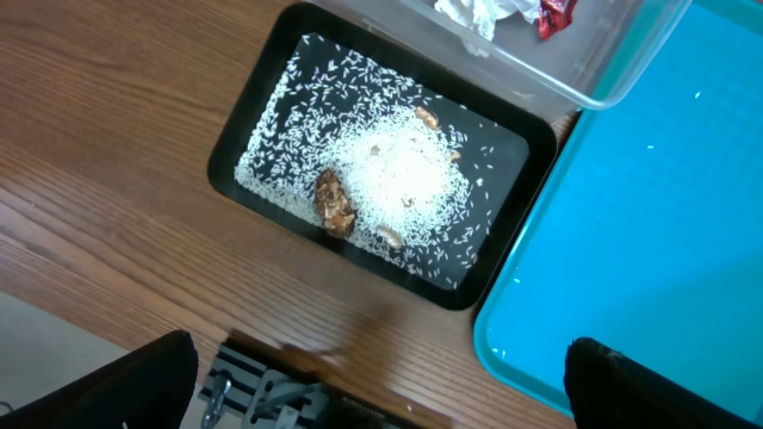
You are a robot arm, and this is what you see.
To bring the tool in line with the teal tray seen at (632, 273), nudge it right.
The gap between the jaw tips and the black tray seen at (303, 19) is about 13.5 inches.
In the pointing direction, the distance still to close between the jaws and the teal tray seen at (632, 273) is 9.4 inches.
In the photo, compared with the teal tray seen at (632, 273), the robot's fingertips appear lower.
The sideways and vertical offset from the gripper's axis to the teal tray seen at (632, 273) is 9.5 inches right and 5.5 inches down.
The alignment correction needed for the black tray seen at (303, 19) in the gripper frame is 2.9 inches left and 3.1 inches up.
